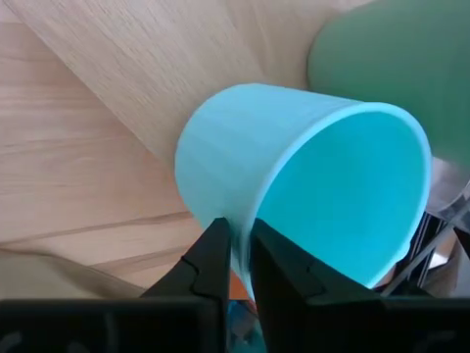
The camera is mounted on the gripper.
Estimate the left/right move needed to align the gripper with the green cup @ <421, 55>. Give it in centimeters. 6.9 right
Is the teal cup @ <306, 161> at a distance of less than 3.7 cm from the tips of the gripper fingers? No
What's the forward offset of the green cup @ <421, 55> from the fingertips along the tool axis, in centimeters? Just the number. 3.0
Based on the wrist camera, what up or down move of the end effector aligns it with the green cup @ <421, 55>, in centimeters? 5.9 up
